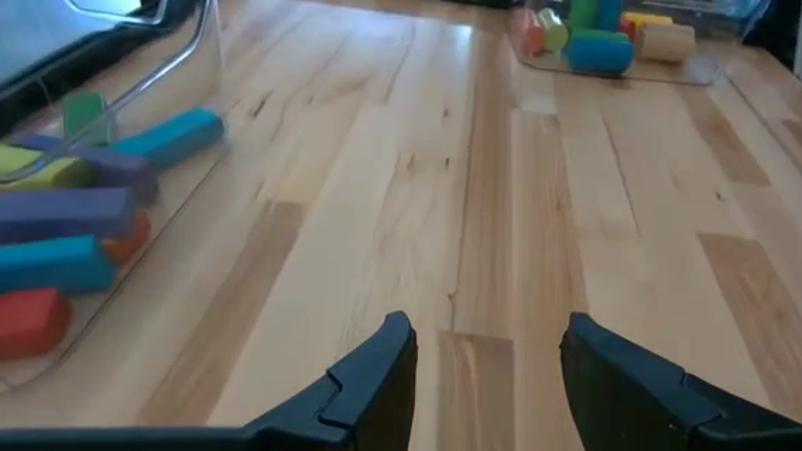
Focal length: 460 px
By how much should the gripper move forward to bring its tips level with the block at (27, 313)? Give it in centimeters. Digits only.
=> 8.0
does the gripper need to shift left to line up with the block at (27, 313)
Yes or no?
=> Yes
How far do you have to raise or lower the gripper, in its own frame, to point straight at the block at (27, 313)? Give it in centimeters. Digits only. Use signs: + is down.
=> 3.4
